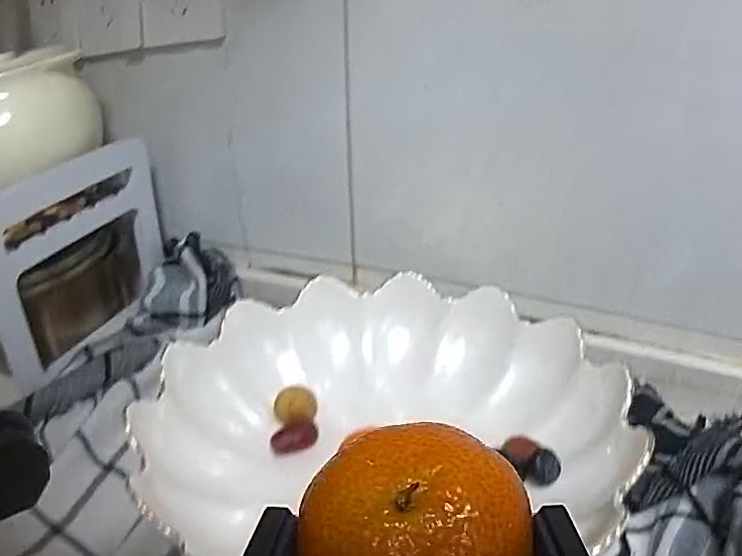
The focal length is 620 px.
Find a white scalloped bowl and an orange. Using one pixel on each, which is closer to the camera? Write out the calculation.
White scalloped bowl: pixel (396, 354), depth ≈ 43.5 cm
Orange: pixel (413, 522), depth ≈ 10.2 cm
Comparison: 10.2 < 43.5
Closer to the camera: orange
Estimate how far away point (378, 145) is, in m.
0.426
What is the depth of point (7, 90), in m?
0.361
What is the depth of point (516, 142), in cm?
38.8
